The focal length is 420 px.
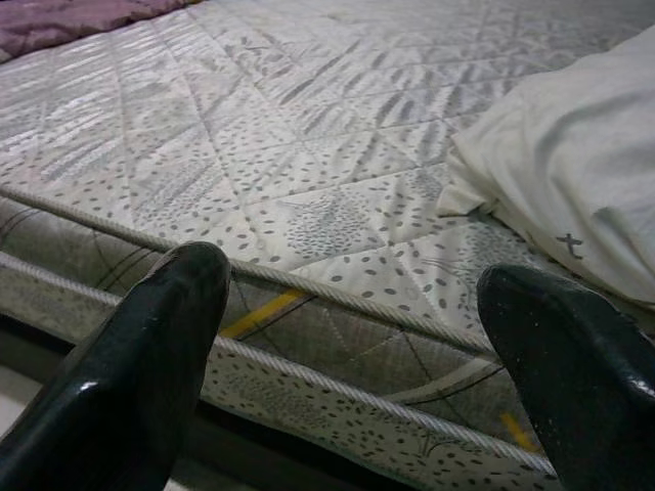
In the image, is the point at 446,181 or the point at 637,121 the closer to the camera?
the point at 637,121

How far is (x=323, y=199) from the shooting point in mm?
399

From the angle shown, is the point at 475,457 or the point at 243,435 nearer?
the point at 475,457

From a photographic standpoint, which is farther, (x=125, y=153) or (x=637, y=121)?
(x=125, y=153)

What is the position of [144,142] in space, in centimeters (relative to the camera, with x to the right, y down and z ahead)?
(-21.5, -12.0, 48.6)

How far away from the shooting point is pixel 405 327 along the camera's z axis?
0.970 ft

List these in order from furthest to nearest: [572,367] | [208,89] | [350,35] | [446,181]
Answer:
[350,35], [208,89], [446,181], [572,367]

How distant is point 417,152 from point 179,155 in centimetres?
26.6

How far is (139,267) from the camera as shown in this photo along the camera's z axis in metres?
0.358

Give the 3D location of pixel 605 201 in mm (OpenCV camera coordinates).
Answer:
(175, -28, 261)

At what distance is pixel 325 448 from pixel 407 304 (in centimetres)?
20.5

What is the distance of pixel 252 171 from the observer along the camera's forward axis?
17.23 inches

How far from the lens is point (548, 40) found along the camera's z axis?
32.06 inches

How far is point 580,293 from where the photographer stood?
0.074 m

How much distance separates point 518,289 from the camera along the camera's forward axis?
0.277ft

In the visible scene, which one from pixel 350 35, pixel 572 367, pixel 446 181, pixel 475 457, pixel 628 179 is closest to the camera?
pixel 572 367

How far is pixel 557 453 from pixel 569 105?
30.2cm

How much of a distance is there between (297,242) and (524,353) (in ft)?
0.909

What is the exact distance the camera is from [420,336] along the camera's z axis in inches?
11.49

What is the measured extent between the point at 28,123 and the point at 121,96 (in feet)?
0.399

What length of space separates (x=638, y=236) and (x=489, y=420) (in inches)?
5.98

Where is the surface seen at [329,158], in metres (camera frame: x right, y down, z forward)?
(0.001, -0.096, 0.458)

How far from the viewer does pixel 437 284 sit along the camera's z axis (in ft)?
1.043
